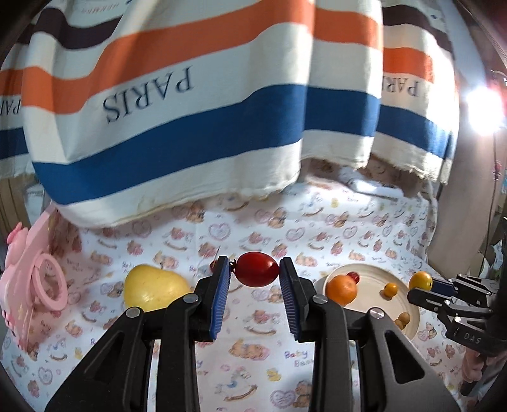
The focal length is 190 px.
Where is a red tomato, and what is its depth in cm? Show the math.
Position in the image: (256, 269)
Edges: (256, 251), (256, 287)
Apparent size = 287 - 251 = 36 px
Physical size ~ 2.3 cm
Distance = focal length * physical size / apparent size = 190 * 2.3 / 36 = 12.1 cm
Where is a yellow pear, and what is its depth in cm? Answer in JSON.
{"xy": [152, 288], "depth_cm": 17.7}
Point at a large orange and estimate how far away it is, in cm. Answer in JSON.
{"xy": [342, 288], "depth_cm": 25.1}
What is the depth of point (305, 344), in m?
0.207
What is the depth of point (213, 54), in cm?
17.5
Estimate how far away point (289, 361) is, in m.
0.184
